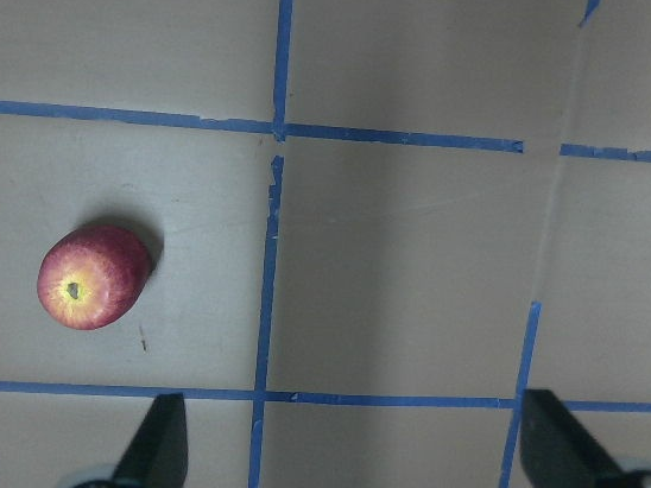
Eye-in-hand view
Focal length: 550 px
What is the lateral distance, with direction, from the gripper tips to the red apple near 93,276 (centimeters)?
About 16.7 cm to the left, I think.
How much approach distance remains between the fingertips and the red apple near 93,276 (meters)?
0.232 m along the approach axis.
